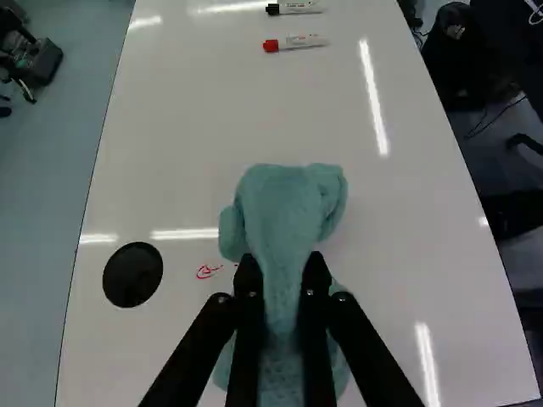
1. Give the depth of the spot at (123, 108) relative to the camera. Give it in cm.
Approximately 37.6 cm.
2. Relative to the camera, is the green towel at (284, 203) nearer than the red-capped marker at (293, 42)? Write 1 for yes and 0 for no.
1
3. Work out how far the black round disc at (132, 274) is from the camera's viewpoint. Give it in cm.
The black round disc at (132, 274) sits about 28.6 cm away.
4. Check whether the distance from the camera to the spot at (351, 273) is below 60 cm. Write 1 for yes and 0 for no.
1
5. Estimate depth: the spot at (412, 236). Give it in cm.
Close to 27.7 cm.
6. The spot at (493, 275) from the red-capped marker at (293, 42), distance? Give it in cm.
Looks like 49.3 cm.
